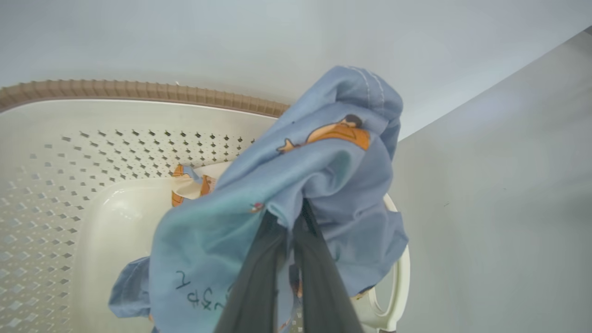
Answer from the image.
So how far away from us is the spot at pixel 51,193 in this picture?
0.186 m
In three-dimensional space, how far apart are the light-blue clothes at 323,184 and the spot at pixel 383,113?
0.045 m
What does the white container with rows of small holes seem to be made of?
Plastic
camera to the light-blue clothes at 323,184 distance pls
0.088 m
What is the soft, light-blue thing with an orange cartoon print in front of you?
It's a piece of printed cloth, possibly a child's garment.
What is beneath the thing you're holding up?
A white perforated basket
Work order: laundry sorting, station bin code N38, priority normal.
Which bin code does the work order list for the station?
The work order lists bin code N38.
